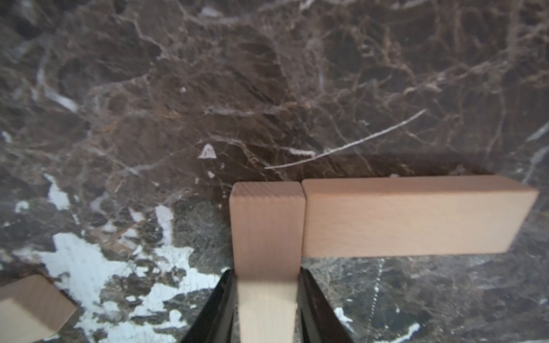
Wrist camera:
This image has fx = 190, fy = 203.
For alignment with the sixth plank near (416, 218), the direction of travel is right.
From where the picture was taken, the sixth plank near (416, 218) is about 3.0 inches away.
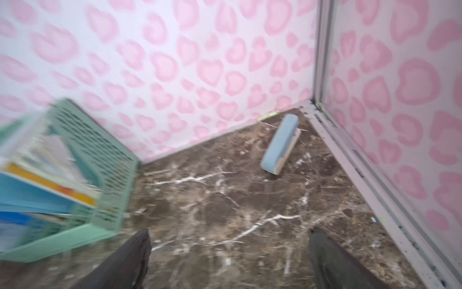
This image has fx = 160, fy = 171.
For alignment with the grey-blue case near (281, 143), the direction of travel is right.
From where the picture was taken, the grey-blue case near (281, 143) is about 15.5 inches away.
